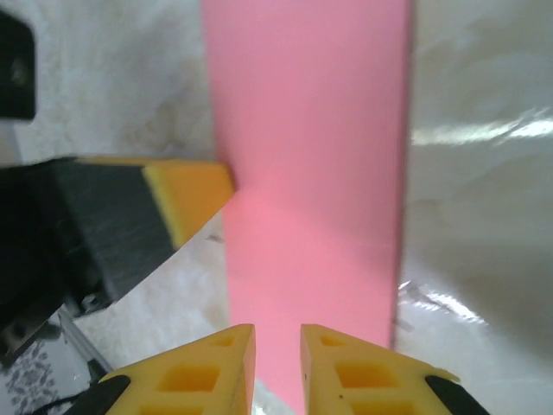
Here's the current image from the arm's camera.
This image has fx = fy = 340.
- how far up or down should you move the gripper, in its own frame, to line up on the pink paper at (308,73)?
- Move 2.5 inches up.
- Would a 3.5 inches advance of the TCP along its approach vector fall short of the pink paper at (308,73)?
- no
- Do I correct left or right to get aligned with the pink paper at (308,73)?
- The answer is right.
